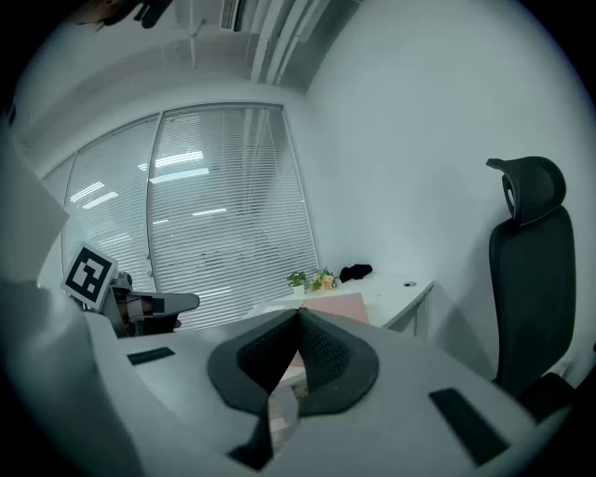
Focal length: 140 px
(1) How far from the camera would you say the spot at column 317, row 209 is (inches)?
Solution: The camera is 40.2 inches from the spot at column 317, row 209.
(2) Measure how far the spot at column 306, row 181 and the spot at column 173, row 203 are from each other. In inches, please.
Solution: approx 36.8 inches
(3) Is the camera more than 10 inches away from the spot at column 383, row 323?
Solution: yes
